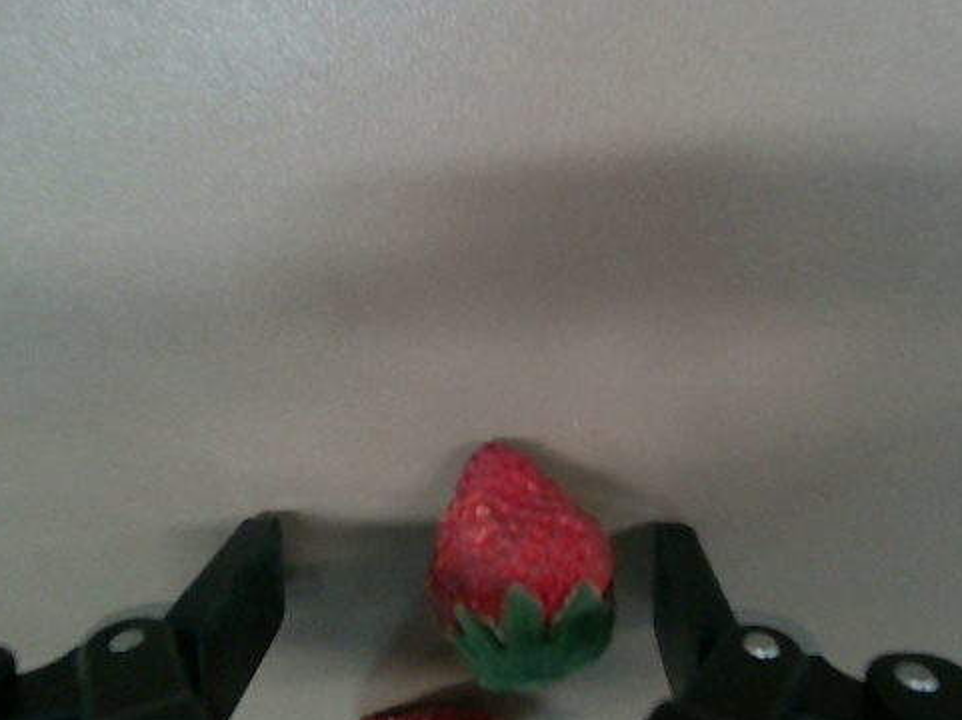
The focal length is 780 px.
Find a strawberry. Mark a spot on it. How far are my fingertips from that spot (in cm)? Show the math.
Where the fingertips would meet: at (474, 550), depth ≈ 16.4 cm
Strawberry: at (523, 567), depth ≈ 12.6 cm
Forward = object depth − fingertip depth = 12.6 − 16.4 = -3.8 cm
Right of the fingertips ≈ 1.0 cm
Down from the fingertips ≈ -1.1 cm
Total distance = √(forward² + right² + down²) = √((-3.8)² + 1.0² + (-1.1)²) = 4.1 cm
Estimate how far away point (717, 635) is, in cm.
11.5
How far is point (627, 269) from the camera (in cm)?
13.7
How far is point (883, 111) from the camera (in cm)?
12.9
